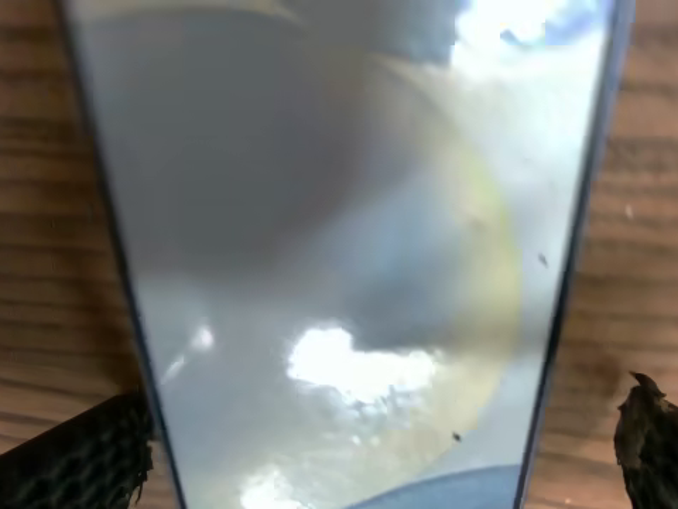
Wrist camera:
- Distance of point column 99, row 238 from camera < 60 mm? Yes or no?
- no
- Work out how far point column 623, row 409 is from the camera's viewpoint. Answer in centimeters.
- 8.9 cm or so.
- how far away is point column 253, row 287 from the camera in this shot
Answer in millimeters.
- Its depth is about 85 mm.
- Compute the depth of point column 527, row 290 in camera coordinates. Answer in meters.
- About 0.086 m.
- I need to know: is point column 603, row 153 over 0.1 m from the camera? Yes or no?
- no
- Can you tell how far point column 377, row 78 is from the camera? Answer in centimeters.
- Point column 377, row 78 sits about 7.0 cm away.
